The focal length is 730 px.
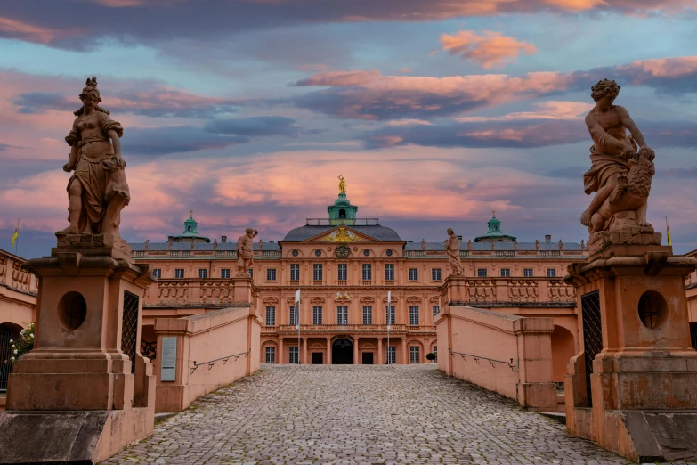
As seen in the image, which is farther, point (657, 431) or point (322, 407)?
point (322, 407)

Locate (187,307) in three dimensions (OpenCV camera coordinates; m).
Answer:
(-4.65, 2.17, 21.22)

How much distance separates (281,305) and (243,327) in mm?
57610

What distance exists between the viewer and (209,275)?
257 feet

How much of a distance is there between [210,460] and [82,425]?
159 centimetres

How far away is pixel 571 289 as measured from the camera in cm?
2227

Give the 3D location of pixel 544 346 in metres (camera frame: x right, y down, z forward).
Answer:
(4.12, 2.40, 15.45)

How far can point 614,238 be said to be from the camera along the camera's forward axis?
32.3ft

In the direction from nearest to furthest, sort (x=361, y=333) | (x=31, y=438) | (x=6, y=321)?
(x=31, y=438), (x=6, y=321), (x=361, y=333)

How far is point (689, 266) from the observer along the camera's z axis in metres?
9.52

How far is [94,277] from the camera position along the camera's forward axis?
969cm

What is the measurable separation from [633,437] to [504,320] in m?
8.11

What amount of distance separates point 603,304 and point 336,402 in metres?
7.31

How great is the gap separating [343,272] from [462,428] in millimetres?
67201

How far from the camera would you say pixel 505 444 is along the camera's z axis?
10.3 meters

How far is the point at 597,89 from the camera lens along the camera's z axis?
1050cm

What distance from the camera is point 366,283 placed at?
7862 centimetres

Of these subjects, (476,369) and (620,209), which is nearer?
(620,209)

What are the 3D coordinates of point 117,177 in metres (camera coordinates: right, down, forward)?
(-3.16, -0.75, 10.08)

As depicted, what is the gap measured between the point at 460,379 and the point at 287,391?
18.0 ft

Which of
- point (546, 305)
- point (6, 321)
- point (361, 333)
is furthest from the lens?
point (361, 333)

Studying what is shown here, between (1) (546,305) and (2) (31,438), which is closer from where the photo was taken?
(2) (31,438)

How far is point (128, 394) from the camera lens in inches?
380
